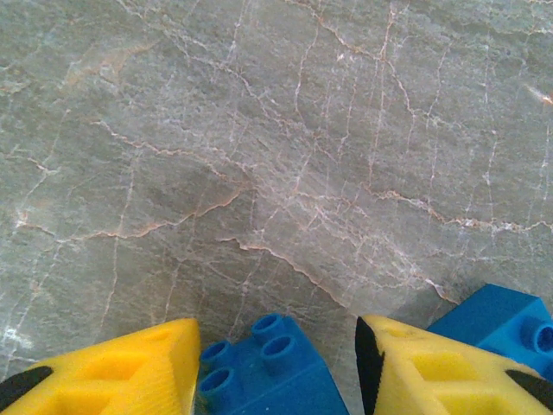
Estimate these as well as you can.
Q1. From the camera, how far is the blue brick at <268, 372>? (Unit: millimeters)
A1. 81 millimeters

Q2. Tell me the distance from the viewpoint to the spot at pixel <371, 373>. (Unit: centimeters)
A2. 7.8 centimeters

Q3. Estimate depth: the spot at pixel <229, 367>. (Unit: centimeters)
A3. 8.4 centimeters

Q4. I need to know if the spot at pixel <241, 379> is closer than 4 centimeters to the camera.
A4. No

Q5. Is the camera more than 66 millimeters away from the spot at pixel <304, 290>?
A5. Yes

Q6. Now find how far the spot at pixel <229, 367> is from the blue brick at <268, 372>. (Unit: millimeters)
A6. 10 millimeters

